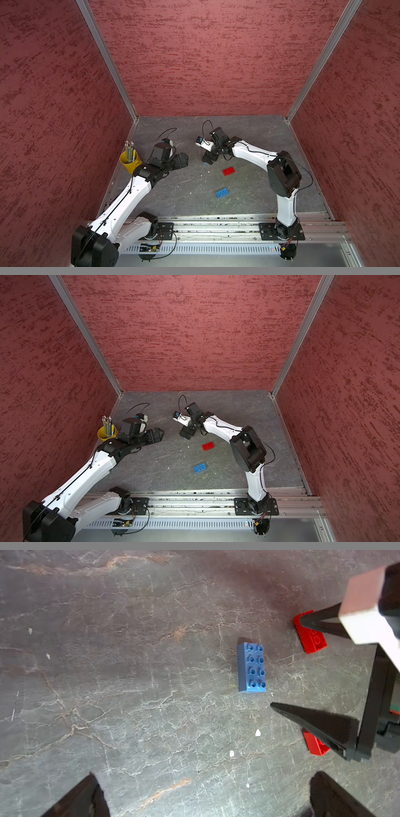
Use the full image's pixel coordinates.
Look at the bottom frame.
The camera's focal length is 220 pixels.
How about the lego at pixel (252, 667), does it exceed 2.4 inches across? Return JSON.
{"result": false}
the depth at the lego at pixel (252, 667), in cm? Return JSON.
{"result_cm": 29.1}
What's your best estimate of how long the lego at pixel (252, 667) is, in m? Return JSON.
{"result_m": 0.064}
